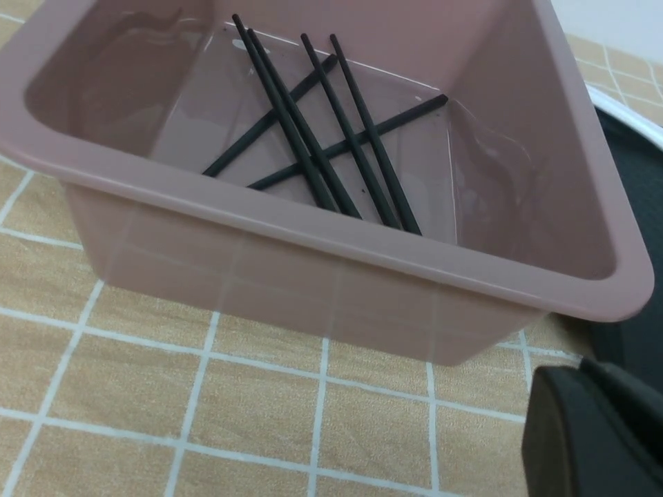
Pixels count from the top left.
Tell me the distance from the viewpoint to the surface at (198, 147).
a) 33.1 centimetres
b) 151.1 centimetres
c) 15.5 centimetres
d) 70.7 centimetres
a) 33.1 centimetres
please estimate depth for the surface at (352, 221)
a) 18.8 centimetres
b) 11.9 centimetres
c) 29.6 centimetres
a) 18.8 centimetres
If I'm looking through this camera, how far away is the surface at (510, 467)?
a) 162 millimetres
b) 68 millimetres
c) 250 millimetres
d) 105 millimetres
c) 250 millimetres
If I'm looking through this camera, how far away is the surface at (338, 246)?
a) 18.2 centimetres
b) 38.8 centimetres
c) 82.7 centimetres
a) 18.2 centimetres
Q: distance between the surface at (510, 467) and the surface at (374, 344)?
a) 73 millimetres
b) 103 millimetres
a) 73 millimetres
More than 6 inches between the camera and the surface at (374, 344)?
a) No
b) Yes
b) Yes
